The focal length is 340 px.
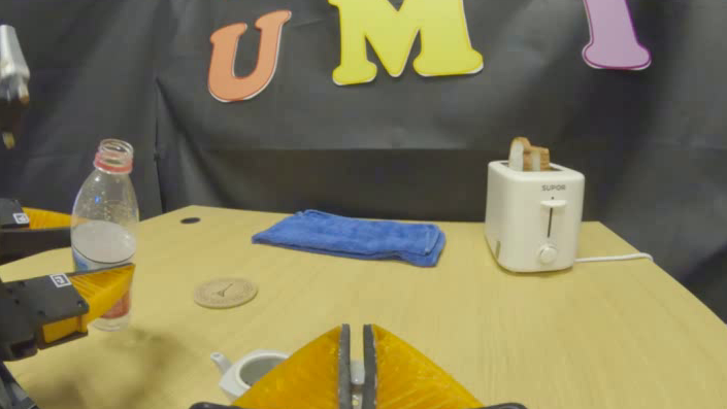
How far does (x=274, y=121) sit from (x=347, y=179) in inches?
10.72

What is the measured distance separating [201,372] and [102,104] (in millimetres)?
1074

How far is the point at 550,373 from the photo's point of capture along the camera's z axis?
0.720 feet

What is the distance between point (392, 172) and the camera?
71.4cm

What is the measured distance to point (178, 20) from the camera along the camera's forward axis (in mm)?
922

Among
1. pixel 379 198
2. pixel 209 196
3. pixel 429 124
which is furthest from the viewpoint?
pixel 209 196

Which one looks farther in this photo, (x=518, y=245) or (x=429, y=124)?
(x=429, y=124)

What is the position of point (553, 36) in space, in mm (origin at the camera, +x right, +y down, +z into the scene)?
(369, -361, 477)

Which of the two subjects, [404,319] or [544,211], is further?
[544,211]

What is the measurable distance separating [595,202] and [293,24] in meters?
0.91

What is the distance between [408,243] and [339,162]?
1.031ft

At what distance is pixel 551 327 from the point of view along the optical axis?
29.0cm

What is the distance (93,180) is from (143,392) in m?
0.21

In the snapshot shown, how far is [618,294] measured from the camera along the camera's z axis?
1.042 feet

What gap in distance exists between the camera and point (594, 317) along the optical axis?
28.6cm

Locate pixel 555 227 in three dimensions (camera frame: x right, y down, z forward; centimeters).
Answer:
(26.1, 3.9, 39.3)

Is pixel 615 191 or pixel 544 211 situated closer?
pixel 544 211

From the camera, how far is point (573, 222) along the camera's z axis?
38.7cm

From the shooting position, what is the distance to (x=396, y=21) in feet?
2.10

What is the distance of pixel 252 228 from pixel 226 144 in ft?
1.10

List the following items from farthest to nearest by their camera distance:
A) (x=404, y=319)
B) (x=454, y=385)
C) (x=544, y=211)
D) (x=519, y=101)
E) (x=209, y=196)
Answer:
(x=209, y=196) → (x=519, y=101) → (x=544, y=211) → (x=404, y=319) → (x=454, y=385)

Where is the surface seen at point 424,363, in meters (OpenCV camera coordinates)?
(0.023, 0.068, 0.109)

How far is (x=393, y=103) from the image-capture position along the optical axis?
0.69 m
